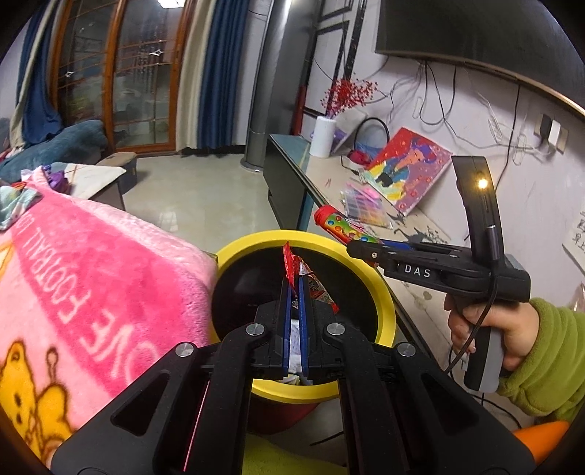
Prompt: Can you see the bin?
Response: yes

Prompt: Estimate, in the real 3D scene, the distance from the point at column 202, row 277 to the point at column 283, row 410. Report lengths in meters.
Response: 0.326 m

